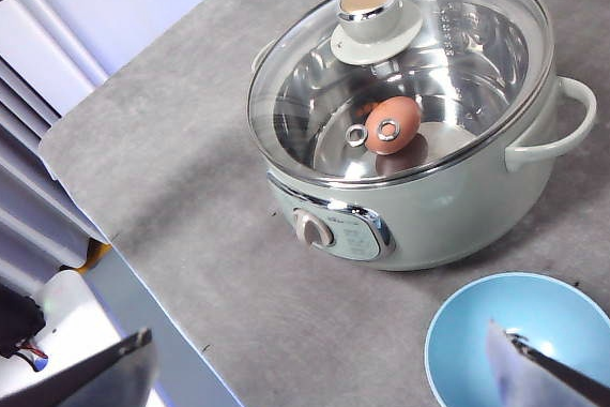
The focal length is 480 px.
Considering the bowl located at [566, 326] and the brown egg located at [399, 110], the one nearest the gripper tips turns out to be the bowl.
The lateral shift required before the jaws line up with the lid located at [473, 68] is 13.0 centimeters right.
Seen from the wrist camera, the lid sits off the gripper axis vertically, at 6.7 centimeters up.
